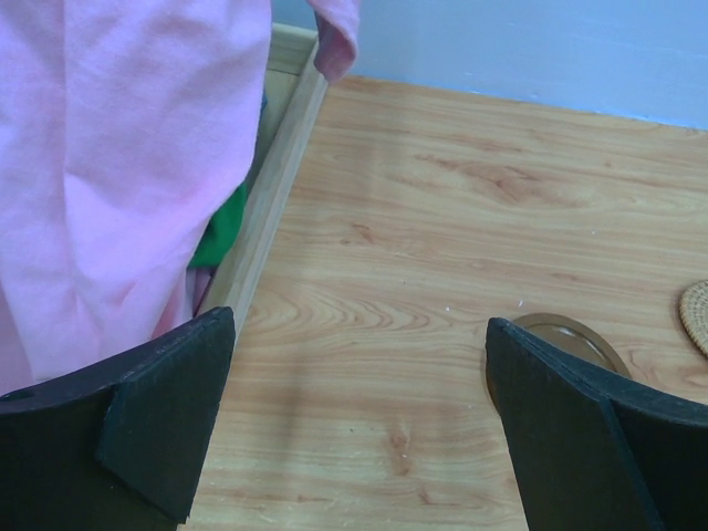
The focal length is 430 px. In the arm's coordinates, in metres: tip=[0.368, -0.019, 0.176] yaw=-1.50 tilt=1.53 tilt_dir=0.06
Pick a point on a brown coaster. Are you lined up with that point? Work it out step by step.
Brown coaster: pixel (564, 332)
Where the gripper would land, going straight down: (330, 450)
Offset right in the image: about 0.176 m
Offset up in the image: about 0.093 m
Image right, in the arm's axes = (cos(yaw), sin(yaw)) = (cos(-1.50), sin(-1.50)) = (0.071, -0.997)
Image up, in the arm's axes = (-sin(yaw), cos(yaw)) = (0.997, 0.071)
Move = offset right * image right + offset up * image up = 0.176 * (0.071, -0.997) + 0.093 * (0.997, 0.071) = (0.105, -0.169) m
New position = tip + move = (0.368, -0.019) + (0.105, -0.169) = (0.473, -0.188) m
Length of the move = sqrt(0.105^2 + (-0.169)^2) = 0.199 m
Lined up (within 0.02 m)? 0.199 >= 0.02, so no
